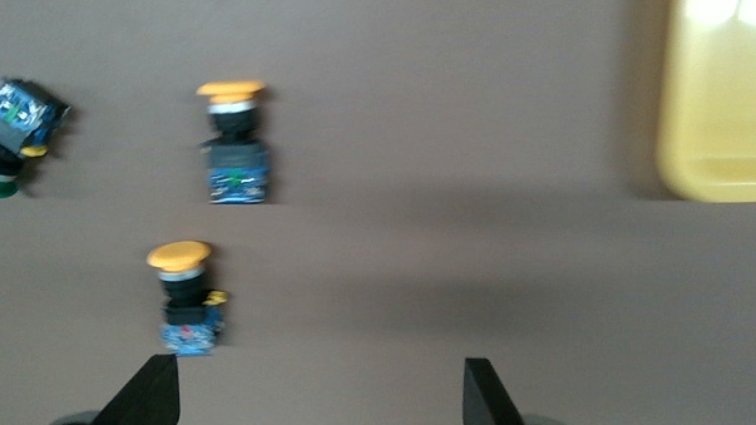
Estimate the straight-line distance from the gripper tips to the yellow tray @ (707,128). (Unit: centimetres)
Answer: 31.5 cm.
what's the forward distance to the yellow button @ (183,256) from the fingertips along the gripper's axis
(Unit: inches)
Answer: 6.9 in.
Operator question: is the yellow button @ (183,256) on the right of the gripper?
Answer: No.
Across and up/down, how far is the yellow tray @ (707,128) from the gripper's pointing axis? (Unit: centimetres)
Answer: Right 25.1 cm and up 8.4 cm.
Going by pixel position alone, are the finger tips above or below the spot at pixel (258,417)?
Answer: Above.
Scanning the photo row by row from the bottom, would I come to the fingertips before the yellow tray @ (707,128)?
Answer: Yes.
